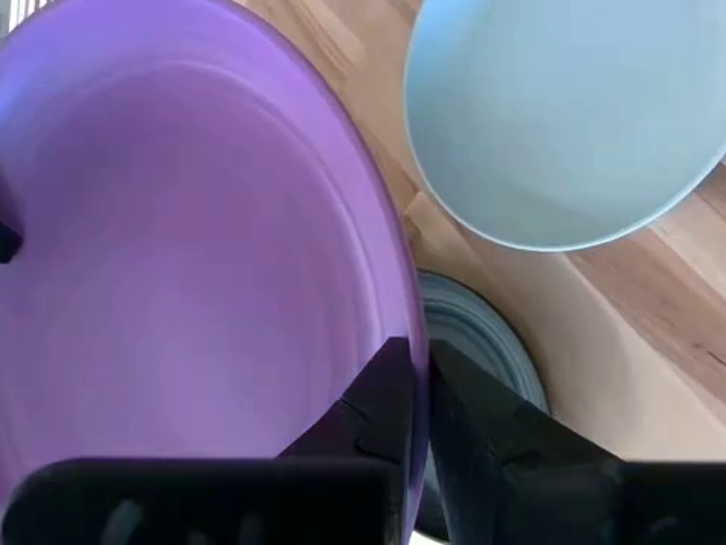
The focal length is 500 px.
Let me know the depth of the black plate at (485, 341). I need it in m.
Close to 0.327 m.
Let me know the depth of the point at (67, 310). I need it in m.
Close to 0.172 m.
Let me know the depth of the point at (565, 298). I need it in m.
Close to 0.293 m.
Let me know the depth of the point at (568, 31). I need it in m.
Close to 0.273 m.
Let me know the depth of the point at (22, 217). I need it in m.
Close to 0.176 m.
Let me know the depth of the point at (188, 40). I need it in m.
Close to 0.131 m.
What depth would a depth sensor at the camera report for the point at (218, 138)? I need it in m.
0.138 m from the camera.
